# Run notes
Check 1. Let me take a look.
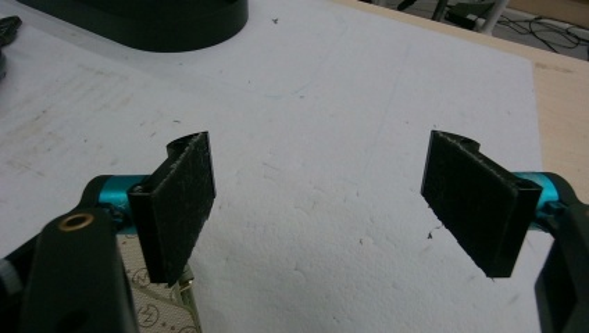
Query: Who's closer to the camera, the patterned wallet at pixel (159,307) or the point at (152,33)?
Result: The patterned wallet at pixel (159,307).
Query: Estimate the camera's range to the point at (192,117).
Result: 231 millimeters.
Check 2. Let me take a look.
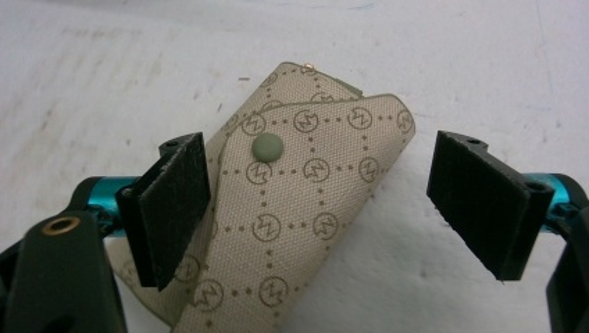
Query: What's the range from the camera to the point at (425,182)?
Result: 121 millimeters.
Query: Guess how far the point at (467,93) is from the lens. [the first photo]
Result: 277 millimeters.
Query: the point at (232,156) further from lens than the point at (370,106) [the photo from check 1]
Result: No.
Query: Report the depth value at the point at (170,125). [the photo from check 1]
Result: 224 millimeters.
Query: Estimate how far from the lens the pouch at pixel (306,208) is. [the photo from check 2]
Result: 93 millimeters.
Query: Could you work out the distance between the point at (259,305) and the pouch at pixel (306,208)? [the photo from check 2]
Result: 31 millimeters.
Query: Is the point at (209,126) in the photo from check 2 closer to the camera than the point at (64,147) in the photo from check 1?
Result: Yes.
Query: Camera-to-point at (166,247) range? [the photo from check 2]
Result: 74 millimeters.
